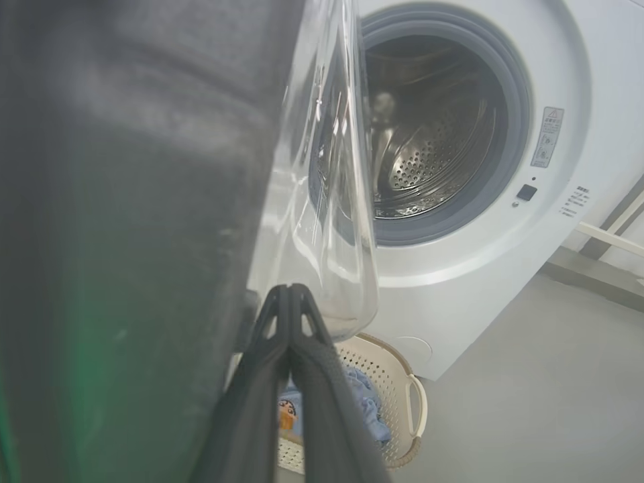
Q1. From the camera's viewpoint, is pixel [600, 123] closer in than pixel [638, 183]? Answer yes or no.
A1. Yes

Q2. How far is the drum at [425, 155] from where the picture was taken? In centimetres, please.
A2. 53.2

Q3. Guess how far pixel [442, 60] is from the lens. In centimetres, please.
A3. 44.5

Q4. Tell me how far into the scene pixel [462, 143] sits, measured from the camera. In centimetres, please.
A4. 51.2

